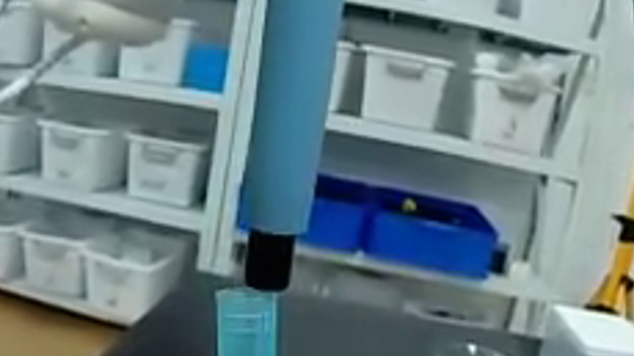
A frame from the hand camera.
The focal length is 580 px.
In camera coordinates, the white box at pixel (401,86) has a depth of 6 feet.
